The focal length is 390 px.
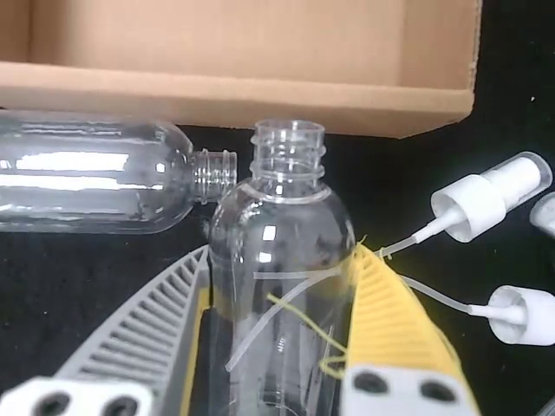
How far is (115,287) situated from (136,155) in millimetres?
63

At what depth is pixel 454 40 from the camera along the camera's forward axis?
127mm

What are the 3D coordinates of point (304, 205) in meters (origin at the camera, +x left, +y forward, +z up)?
(-0.010, 0.108, -0.001)

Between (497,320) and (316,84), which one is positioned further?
(497,320)

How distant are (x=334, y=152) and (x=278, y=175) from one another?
7.3 centimetres

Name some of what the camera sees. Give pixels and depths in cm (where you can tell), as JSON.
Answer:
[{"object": "uncapped bottle", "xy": [88, 178], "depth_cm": 14.3}, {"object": "cardboard box", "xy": [261, 96], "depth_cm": 11.4}, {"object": "clear bottle", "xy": [286, 261]}]

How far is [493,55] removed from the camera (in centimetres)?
17.8

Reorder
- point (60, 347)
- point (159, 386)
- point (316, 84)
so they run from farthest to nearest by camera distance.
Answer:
point (60, 347) > point (316, 84) > point (159, 386)

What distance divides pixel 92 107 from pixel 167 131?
1.07 inches

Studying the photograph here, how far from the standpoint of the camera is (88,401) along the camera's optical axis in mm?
69

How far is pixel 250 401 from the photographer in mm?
114

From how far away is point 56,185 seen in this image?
0.474 ft

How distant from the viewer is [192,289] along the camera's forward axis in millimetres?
107

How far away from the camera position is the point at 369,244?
174 millimetres

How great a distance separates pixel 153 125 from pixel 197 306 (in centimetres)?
7.2

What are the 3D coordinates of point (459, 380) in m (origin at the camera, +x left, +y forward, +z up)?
(-0.037, 0.076, -0.034)

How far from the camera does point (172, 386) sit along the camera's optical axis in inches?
3.23
